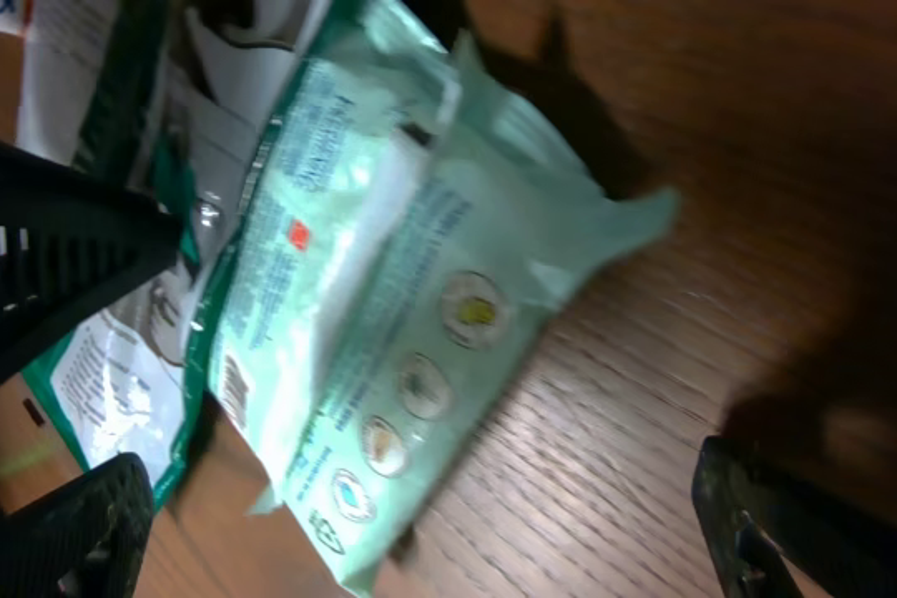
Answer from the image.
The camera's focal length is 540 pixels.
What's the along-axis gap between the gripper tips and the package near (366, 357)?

0.8 in.

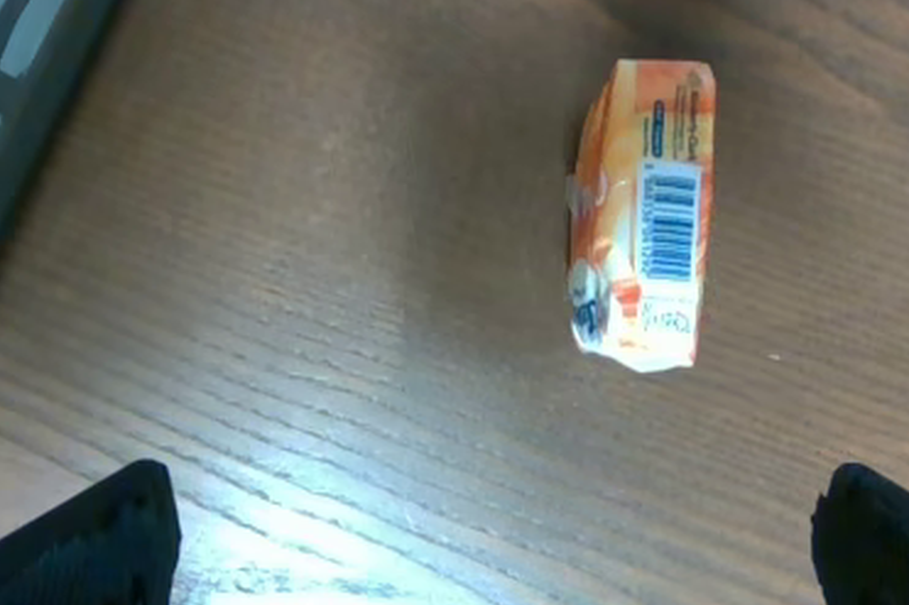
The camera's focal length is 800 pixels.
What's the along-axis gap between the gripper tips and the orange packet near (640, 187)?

4.2 in.

